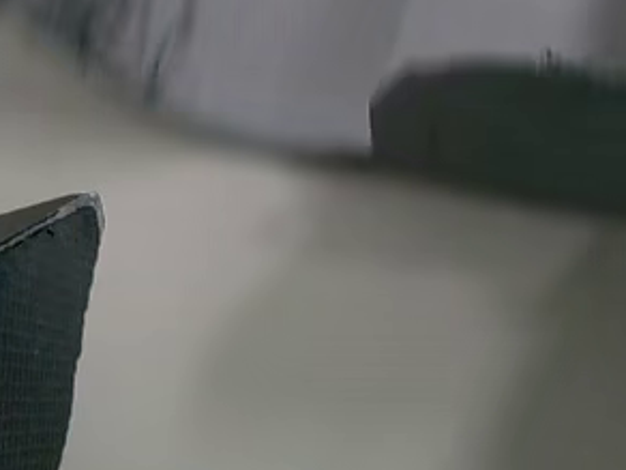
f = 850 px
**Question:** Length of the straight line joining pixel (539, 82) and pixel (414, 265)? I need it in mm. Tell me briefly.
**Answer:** About 34 millimetres apart.

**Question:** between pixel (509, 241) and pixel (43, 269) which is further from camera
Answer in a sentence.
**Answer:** I'd go with pixel (509, 241).

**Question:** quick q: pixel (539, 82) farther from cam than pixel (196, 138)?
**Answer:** no

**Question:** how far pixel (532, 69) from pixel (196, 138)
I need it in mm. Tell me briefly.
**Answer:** ~56 millimetres

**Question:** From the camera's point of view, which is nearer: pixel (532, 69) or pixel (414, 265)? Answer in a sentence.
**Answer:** Pixel (532, 69) is the nearer one.

